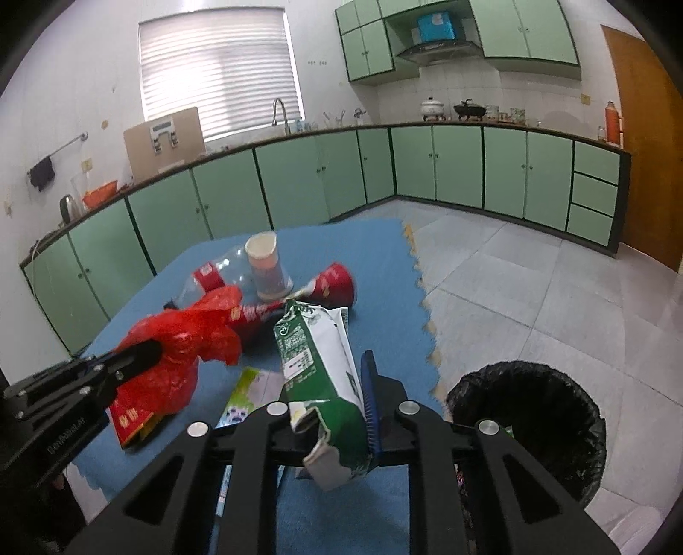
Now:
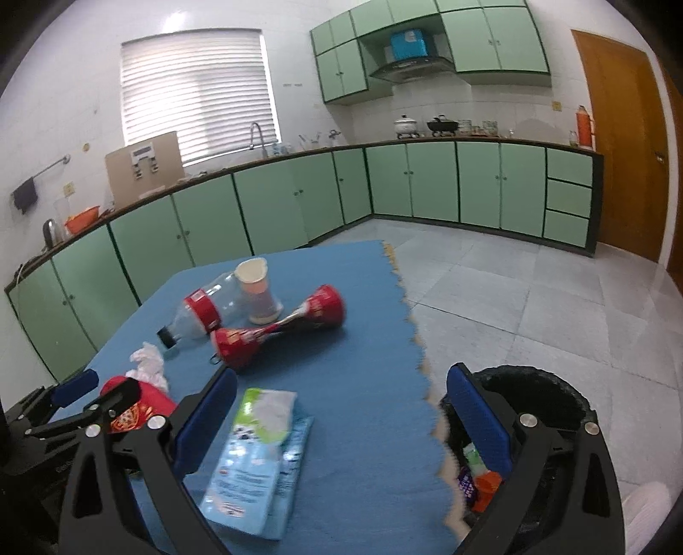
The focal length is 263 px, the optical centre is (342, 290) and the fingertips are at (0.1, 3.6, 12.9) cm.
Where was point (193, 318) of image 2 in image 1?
[200, 293]
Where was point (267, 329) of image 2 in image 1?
[271, 307]
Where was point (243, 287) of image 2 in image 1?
[252, 262]
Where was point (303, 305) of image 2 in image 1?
[311, 283]
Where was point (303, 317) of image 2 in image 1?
[310, 296]
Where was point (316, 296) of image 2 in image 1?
[325, 275]
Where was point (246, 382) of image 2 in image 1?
[248, 361]
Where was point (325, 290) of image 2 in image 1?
[335, 268]
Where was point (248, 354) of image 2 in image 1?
[250, 332]
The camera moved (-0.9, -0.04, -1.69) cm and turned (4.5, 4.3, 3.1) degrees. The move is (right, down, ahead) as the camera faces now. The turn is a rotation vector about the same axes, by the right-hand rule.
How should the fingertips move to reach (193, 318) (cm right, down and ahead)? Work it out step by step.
Match in image 1: (200, 293)
Lens distortion: too large to triangulate
Depth ≈ 30.9 cm
Right of the camera ≈ -19.9 cm
Down from the camera ≈ 3.8 cm
Offset = (right, down, depth) - fingertips = (-19.9, 3.8, 30.9) - (0.1, 3.6, 12.9) = (-20.0, 0.2, 18.0) cm
Between the fingers? no
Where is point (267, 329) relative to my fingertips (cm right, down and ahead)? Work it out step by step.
Match in image 1: (271, 307)
Lens distortion: small
With the camera's turn undone = (271, 307) rotated by (-4.5, -4.3, -3.1) degrees = (250, 333)
Disparity in x = 250 - 267 = -17 px
Pixels from centre = 250 - 342 = -92 px
Depth = (focal length * move right - pixels from centre * move ahead) / disparity = (263 * (-0.9) - (-92) * (-1.69)) / (-17) = (-236.7 - 155.48) / (-17) = -392.18 / (-17) = 23.1 cm
Right of the camera ≈ -6.8 cm
Down from the camera ≈ 3.6 cm
Offset = (right, down, depth) - fingertips = (-6.8, 3.6, 23.1) - (0.1, 3.6, 12.9) = (-6.9, 0.0, 10.2) cm
Between the fingers? no
